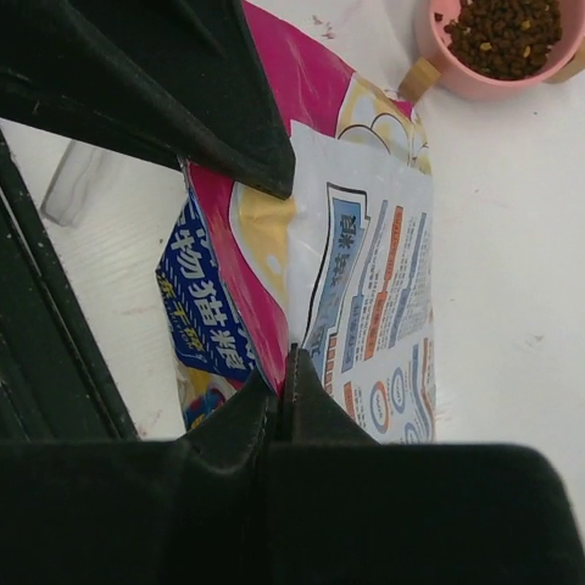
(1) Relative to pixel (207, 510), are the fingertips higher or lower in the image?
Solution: higher
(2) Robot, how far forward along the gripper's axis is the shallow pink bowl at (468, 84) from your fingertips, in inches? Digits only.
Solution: 11.3
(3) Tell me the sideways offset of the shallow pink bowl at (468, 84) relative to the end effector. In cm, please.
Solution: right by 13.5
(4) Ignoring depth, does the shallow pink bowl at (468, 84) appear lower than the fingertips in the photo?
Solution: no
